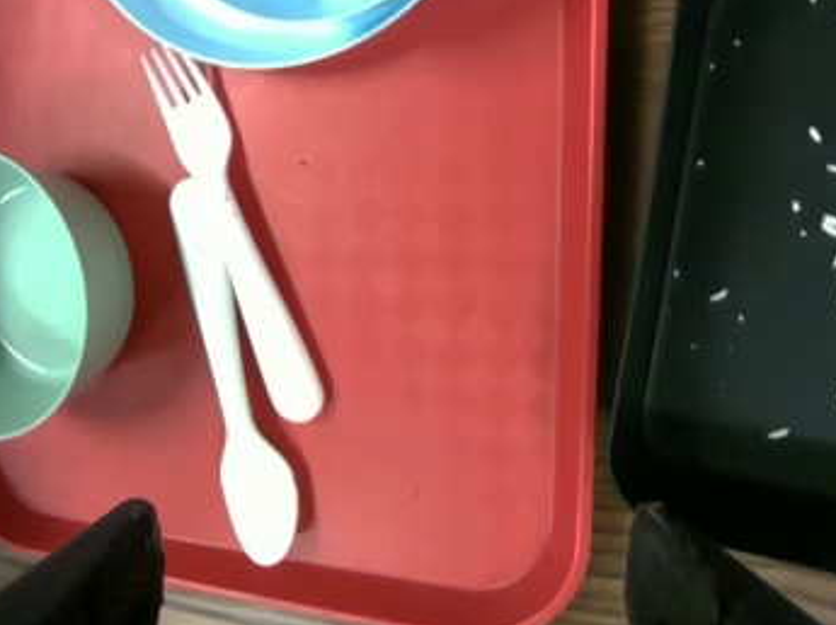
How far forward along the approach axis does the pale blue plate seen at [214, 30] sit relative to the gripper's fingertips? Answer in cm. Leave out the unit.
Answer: 23.8
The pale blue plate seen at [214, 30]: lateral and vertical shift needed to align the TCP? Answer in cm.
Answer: 7.0 left; 2.3 up
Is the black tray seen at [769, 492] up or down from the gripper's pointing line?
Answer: down
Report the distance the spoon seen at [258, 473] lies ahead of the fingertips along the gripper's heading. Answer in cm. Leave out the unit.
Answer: 18.0
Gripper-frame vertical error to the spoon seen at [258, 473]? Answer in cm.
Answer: 14.3 down
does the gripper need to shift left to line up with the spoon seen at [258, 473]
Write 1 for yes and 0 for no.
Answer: 1
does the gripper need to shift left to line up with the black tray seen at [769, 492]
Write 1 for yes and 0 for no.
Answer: 0
